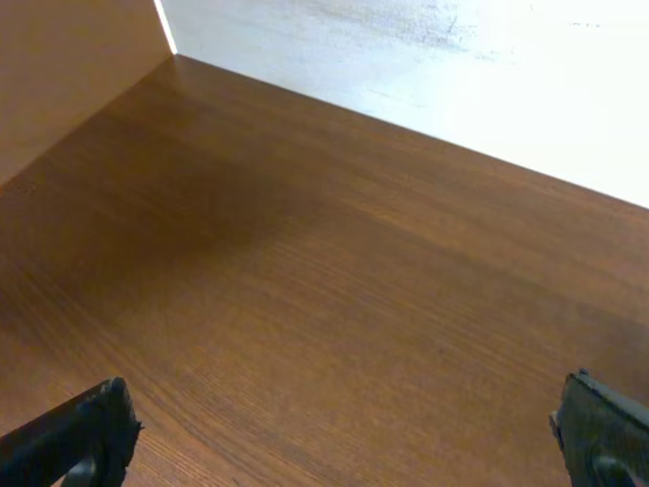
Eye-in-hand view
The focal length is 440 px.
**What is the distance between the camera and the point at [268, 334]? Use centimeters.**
about 40.5cm

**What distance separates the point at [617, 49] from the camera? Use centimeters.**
about 37.0cm

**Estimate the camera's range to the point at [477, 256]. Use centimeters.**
about 44.0cm

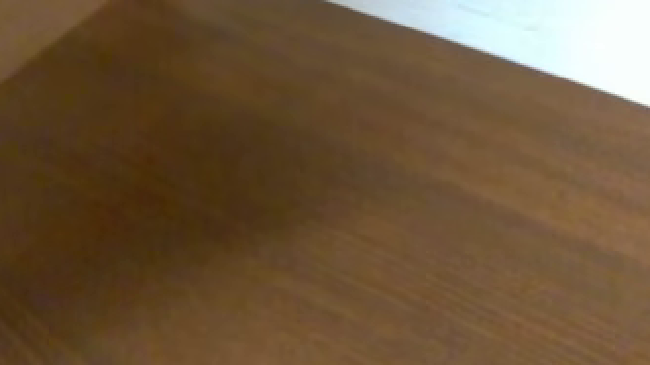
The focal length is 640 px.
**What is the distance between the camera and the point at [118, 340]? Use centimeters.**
about 43.2cm

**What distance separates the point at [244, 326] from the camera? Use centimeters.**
about 42.5cm

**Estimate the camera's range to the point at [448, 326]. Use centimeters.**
about 40.1cm

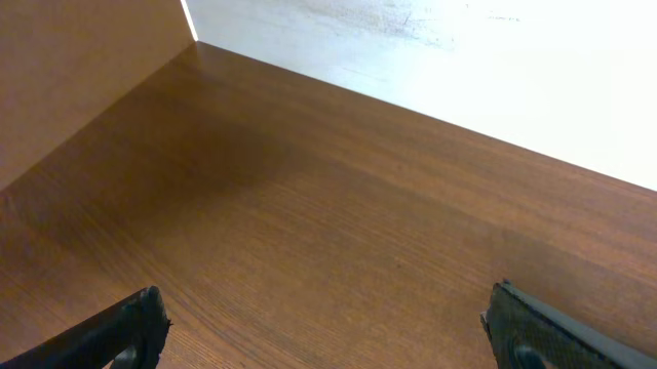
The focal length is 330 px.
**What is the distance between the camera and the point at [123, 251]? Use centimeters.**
about 40.6cm

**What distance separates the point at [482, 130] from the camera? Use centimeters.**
about 50.7cm

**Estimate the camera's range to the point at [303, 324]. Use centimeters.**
about 35.4cm

